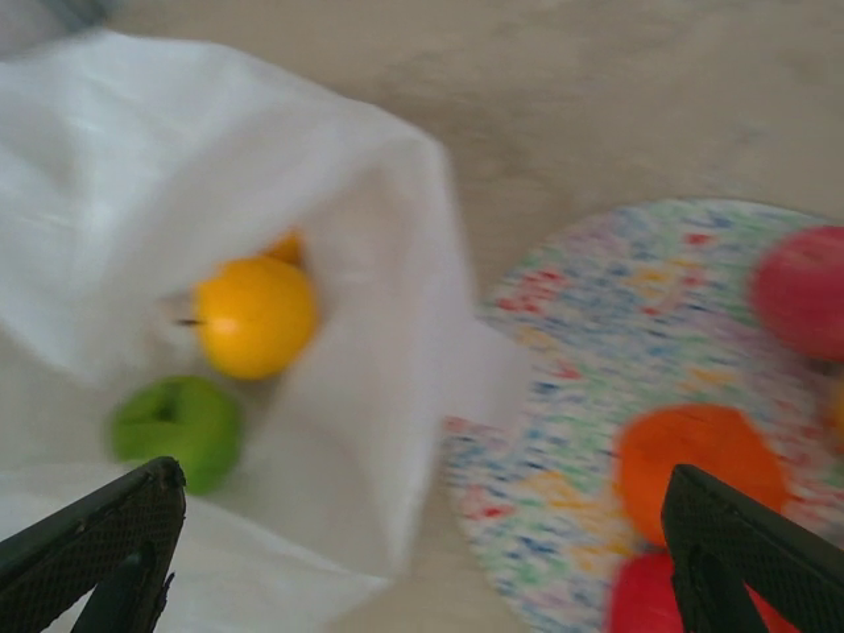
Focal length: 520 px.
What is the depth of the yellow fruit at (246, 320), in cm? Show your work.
True size ≈ 7.0 cm
Opposite edges: (199, 334), (316, 301)
Size in the image = √((316 − 199)² + (334 − 301)²) = 122 px
Depth = focal length × true size ÷ size in the image = 520 × 7.0 ÷ 122 = 29.8 cm
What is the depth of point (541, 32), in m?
0.409
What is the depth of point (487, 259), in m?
0.340
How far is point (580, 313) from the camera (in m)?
0.299
